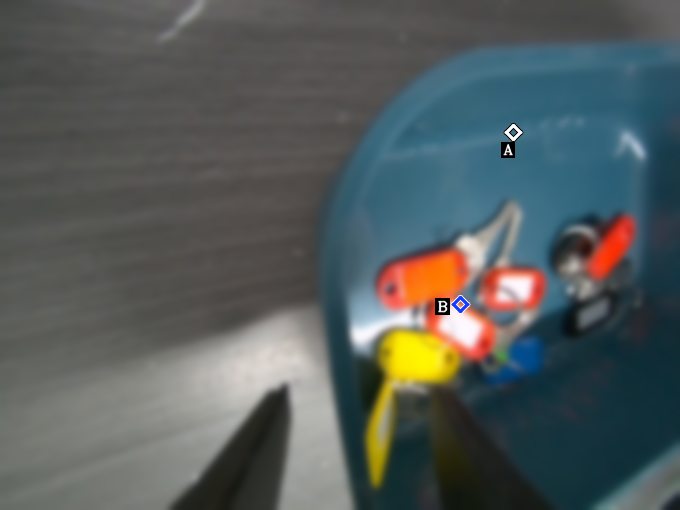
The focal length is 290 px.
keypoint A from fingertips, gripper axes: 8cm to the right / 7cm up / 9cm forward.
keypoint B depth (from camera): 14cm.
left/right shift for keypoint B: 6cm to the right.
